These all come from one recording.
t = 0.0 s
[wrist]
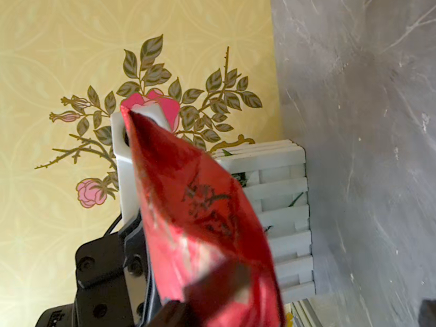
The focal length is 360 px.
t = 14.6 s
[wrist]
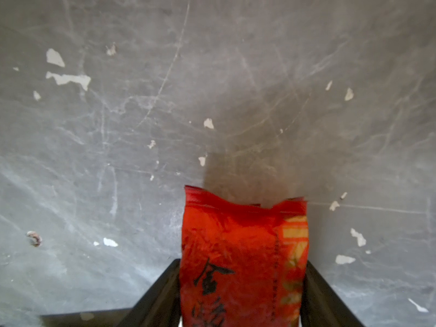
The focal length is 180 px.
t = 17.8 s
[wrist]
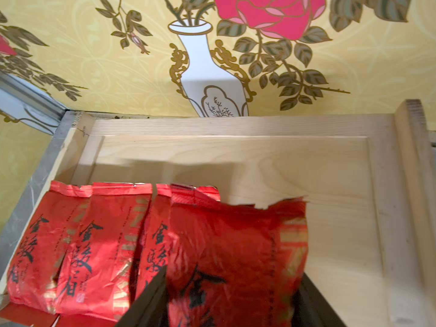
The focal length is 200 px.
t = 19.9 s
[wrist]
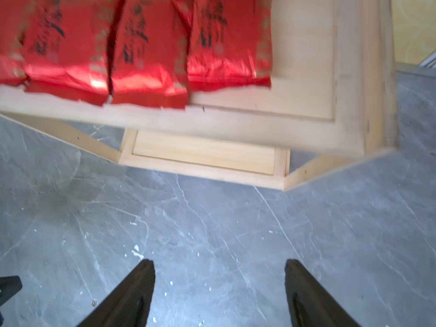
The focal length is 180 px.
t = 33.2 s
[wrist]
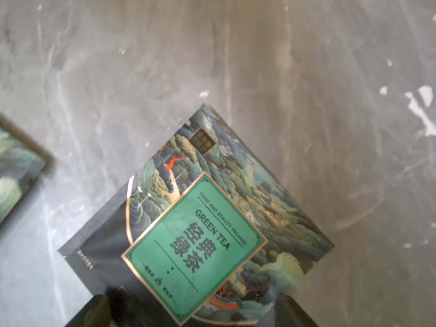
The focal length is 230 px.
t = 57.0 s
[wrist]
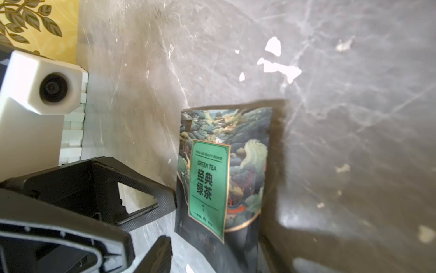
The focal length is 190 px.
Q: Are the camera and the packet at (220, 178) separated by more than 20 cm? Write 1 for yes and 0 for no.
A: 0
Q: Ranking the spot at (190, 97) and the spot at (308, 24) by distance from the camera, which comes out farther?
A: spot at (190, 97)
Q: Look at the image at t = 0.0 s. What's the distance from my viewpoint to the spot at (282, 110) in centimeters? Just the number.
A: 56.0
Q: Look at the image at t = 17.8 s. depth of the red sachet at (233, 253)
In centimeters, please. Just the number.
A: 7.6
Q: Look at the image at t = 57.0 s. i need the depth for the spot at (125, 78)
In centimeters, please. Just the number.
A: 22.8
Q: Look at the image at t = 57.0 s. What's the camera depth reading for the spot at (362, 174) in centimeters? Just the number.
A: 7.4
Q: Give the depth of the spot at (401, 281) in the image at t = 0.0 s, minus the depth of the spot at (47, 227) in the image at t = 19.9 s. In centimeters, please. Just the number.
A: -8.9
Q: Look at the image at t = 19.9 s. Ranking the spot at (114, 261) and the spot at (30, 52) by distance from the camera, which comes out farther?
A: spot at (114, 261)
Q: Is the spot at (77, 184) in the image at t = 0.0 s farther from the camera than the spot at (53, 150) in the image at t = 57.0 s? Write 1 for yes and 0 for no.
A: 1
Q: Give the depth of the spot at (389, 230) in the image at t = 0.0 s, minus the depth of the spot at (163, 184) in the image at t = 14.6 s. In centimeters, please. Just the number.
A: 14.7
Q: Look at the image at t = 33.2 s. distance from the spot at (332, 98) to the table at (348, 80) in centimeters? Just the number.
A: 1.3
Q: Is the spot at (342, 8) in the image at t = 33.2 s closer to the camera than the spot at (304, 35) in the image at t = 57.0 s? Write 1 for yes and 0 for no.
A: 0
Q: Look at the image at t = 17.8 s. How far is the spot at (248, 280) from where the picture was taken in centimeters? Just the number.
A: 7.6
